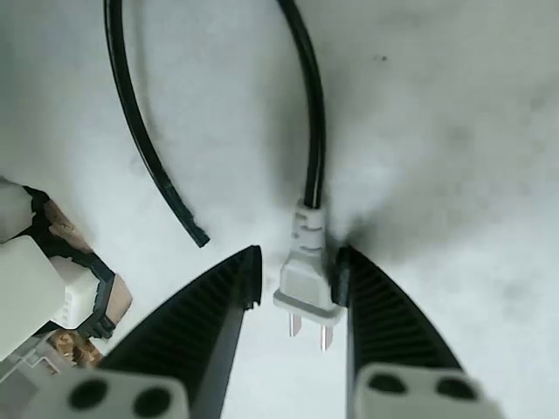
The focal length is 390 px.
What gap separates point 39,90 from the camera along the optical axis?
0.15m

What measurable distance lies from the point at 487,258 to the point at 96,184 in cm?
15.1

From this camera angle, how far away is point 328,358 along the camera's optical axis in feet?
0.54

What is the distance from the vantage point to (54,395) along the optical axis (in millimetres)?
69

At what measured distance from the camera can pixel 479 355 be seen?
0.13 meters

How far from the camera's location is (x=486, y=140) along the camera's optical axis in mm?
93

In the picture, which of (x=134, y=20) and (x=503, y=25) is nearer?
(x=503, y=25)

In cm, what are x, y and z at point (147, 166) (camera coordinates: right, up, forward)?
(-5.0, 1.6, 14.1)

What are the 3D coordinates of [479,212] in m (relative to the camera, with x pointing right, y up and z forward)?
(0.050, -0.001, 0.103)

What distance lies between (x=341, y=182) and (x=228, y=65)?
4.7 cm

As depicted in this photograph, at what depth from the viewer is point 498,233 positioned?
4.06 inches

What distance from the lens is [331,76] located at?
0.331 ft

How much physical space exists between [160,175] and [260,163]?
0.138ft

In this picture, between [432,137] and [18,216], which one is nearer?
[432,137]

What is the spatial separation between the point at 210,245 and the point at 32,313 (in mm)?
105

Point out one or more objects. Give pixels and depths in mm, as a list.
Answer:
- loose two-prong plug (307,278): 126 mm

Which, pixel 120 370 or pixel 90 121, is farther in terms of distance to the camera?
pixel 90 121

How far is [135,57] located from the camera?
125 mm
